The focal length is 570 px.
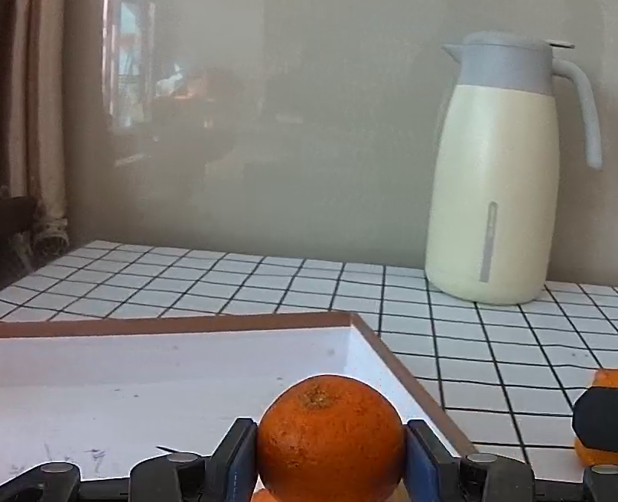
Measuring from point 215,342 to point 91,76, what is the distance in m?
0.503

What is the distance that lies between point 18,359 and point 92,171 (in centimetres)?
44.7

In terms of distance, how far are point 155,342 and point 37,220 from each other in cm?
45.1

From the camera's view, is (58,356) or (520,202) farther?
(520,202)

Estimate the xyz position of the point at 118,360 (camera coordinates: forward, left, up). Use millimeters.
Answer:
(353, 124, -69)

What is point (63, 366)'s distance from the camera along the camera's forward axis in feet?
1.130

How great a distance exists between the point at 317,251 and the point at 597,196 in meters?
0.355

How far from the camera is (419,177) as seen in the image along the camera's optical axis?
66.8 centimetres

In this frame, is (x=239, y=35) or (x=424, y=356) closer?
(x=424, y=356)

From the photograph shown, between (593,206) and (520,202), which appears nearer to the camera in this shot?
(520,202)

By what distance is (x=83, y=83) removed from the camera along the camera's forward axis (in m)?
0.707

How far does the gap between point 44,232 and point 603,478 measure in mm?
754

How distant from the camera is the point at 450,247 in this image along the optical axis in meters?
0.557

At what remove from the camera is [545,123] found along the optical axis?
1.709ft

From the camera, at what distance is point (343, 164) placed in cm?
68.0

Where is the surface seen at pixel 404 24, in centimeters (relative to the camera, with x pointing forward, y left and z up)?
(63.1, -11.0, 26.7)

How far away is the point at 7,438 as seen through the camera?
286 mm

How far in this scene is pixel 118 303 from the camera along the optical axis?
1.673 feet

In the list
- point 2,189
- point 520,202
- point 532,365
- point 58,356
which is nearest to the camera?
point 58,356

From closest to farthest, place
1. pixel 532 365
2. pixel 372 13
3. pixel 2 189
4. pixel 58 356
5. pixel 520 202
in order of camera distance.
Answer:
1. pixel 58 356
2. pixel 532 365
3. pixel 520 202
4. pixel 372 13
5. pixel 2 189

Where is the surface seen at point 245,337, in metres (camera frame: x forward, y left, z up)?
(0.370, 0.042, -0.056)

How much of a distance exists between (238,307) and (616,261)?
0.470m

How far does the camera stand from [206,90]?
686 mm
